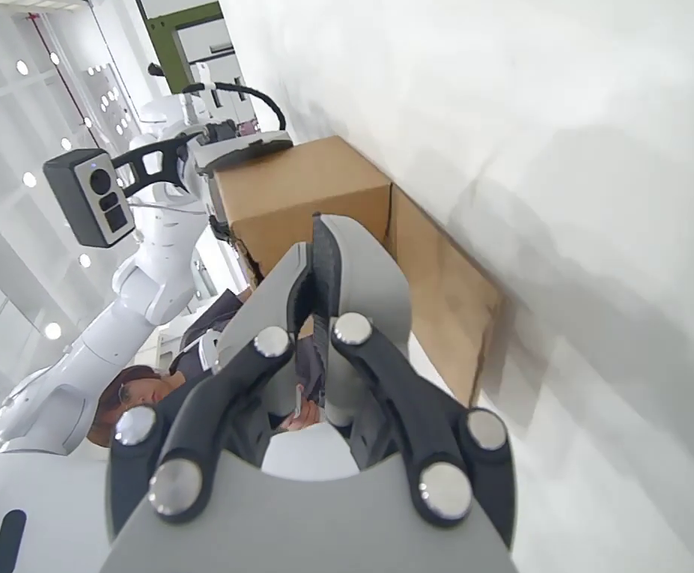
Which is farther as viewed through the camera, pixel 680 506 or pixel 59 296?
pixel 59 296

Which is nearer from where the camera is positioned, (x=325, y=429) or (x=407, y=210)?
(x=407, y=210)

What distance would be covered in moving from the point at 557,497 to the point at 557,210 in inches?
4.41

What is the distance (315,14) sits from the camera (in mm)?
163

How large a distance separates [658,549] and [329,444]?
18.35 inches

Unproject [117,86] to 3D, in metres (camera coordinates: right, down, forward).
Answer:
(-4.294, -3.688, 5.797)

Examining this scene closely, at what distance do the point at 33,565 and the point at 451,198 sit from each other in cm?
54.1

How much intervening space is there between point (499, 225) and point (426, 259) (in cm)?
5.3

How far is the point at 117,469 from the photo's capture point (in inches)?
2.52

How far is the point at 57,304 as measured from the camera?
4848 millimetres

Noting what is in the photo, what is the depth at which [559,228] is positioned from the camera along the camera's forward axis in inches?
3.10

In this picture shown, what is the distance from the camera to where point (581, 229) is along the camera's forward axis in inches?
2.88

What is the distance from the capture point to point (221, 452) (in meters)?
0.07

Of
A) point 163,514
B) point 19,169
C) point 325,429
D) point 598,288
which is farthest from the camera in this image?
point 19,169

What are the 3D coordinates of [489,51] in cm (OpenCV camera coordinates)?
(3.2, -5.3, 7.4)

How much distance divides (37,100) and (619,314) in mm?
7836

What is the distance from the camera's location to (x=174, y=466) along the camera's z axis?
0.196 ft

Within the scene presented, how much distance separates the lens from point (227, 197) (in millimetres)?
176

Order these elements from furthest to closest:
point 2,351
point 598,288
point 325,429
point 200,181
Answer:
point 2,351 > point 325,429 > point 200,181 > point 598,288

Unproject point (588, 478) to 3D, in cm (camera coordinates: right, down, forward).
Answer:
(7.0, 5.6, 11.0)

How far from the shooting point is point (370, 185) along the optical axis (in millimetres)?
164

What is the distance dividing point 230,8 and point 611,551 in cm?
61.0

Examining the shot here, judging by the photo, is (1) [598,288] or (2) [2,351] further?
(2) [2,351]
